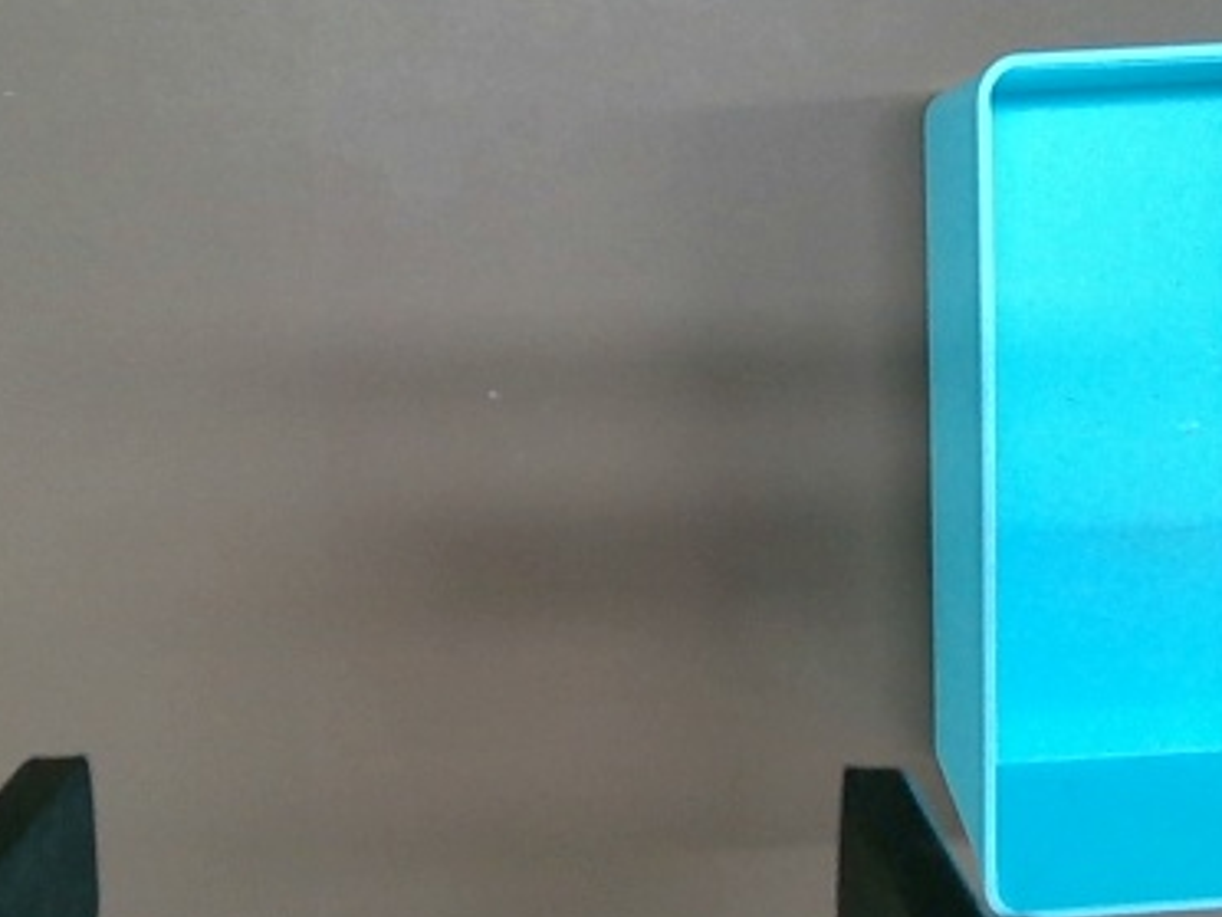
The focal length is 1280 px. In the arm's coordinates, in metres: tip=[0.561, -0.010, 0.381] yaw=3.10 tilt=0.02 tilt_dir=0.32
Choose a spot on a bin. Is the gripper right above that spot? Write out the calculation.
Bin: at (957, 497)
Going straight down, the gripper lands at: (543, 366)
Offset right in the image: about 0.164 m
Offset up in the image: about -0.045 m
Image right, in the arm's axes = (cos(yaw), sin(yaw)) = (cos(3.10), sin(3.10)) = (-0.999, 0.042)
Image up, in the arm's axes = (-sin(yaw), cos(yaw)) = (-0.042, -0.999)
Move = offset right * image right + offset up * image up = 0.164 * (-0.999, 0.042) + (-0.045) * (-0.042, -0.999) = (-0.162, 0.052) m
New position = tip + move = (0.561, -0.010) + (-0.162, 0.052) = (0.399, 0.042) m
Length of the move = sqrt((-0.162)^2 + 0.052^2) = 0.170 m
Lined up (within 0.02 m)? 0.170 >= 0.02, so no
